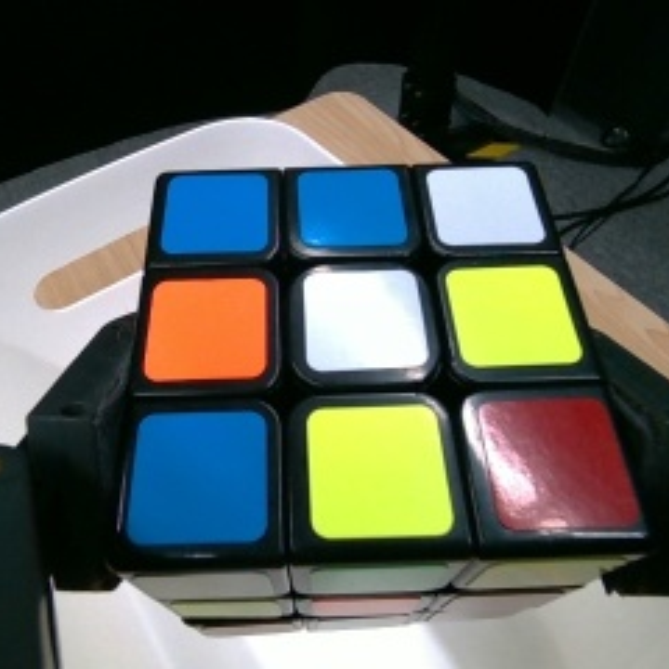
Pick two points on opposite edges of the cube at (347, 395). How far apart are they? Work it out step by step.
True size ≈ 6.0 cm
Edges: (123, 408), (602, 381)
Size in the image = √((602 − 123)² + (408 − 381)²) = 480 px
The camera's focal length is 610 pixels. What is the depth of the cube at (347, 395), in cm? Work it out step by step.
Depth = focal length × true size / size in the image = 610 × 6.0 / 480 = 7.6 cm
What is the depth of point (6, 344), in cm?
28.1
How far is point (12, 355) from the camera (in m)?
0.29
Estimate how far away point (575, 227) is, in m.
1.26
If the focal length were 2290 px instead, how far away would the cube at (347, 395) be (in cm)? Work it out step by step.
Depth = focal length × true size / size in the image = 2290 × 6.0 / 480 = 28.6 cm
